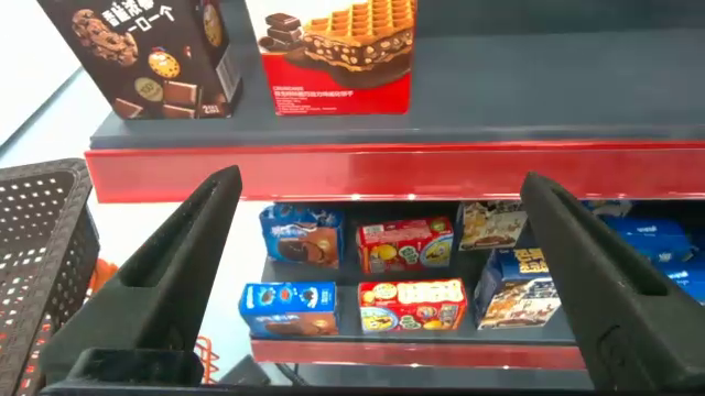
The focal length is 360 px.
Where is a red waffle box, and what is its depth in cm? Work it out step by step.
Location: (402, 306)
Edge pixels: (360, 308), (466, 303)
Size in the image = √((466 - 360)² + (308 - 303)²) = 106 px
Physical size ≈ 14.5 cm
Depth = focal length · physical size / size in the image = 360 · 14.5 / 106 = 49.2 cm
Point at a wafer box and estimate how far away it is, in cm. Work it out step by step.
Location: (336, 43)
Edge pixels: (262, 57), (411, 57)
Size in the image = 411 - 262 = 149 px
Physical size ≈ 9.3 cm
Depth = focal length · physical size / size in the image = 360 · 9.3 / 149 = 22.5 cm
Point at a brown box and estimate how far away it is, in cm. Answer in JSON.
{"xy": [150, 44], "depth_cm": 22.2}
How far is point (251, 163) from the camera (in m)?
0.246
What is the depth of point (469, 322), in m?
0.540
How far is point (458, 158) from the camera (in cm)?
23.9
